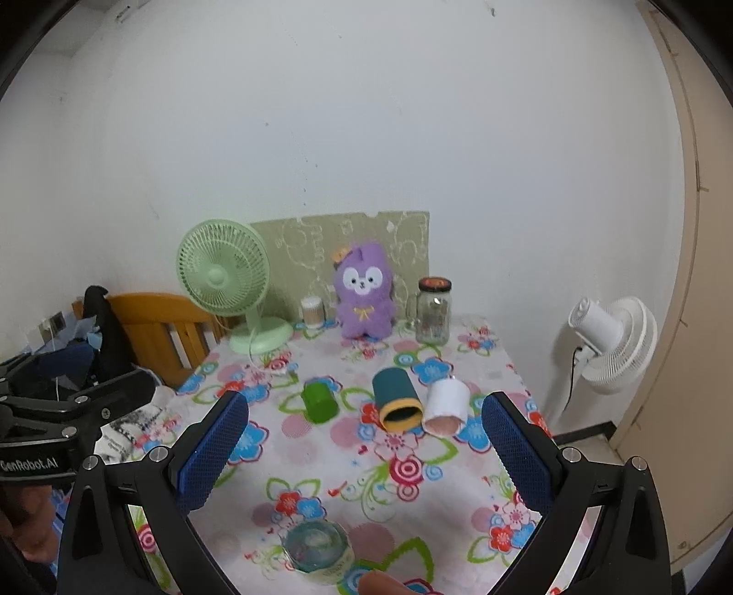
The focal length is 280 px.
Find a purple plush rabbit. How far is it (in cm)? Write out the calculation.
Position in the image: (365, 311)
Opposite edges: (360, 245), (367, 335)
Size in the image = √((367 - 360)² + (335 - 245)²) = 90 px
Physical size ≈ 21.6 cm
Distance = focal length · physical size / size in the image = 280 · 21.6 / 90 = 67.2 cm
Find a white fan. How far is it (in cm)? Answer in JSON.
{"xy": [604, 364], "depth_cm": 54.1}
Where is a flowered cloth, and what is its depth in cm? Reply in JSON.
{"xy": [431, 511], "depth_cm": 27.7}
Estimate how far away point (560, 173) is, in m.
0.555
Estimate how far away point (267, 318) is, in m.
0.758
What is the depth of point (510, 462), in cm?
7.8
